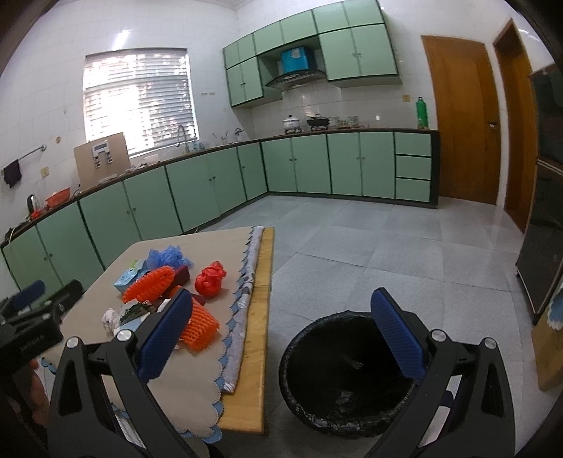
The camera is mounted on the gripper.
When you look at this photo, can you tell me which of the two, the spot at x=171, y=262 or the spot at x=456, y=189, is positioned farther away from the camera that took it?
spot at x=456, y=189
how far the spot at x=292, y=80 from the spot at x=456, y=189
(in m) No need to be exact. Digits only.
2.3
Estimate depth: the spot at x=338, y=49. (in m) No need to be exact. Digits only.
1.6
What is the distance between the camera and the spot at x=241, y=135? (in m) No need to be exact. Digits only.
3.0
Could you figure out which of the spot at x=187, y=271 and the spot at x=202, y=176 is farther away?
spot at x=202, y=176
